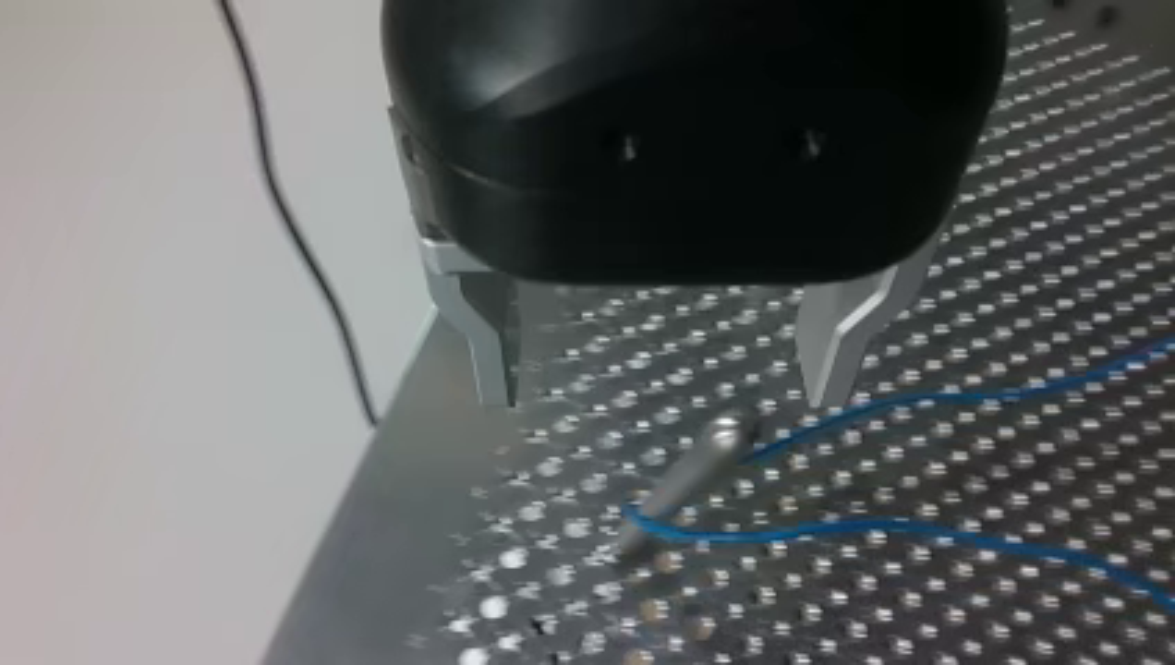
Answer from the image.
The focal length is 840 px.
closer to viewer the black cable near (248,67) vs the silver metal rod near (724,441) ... the silver metal rod
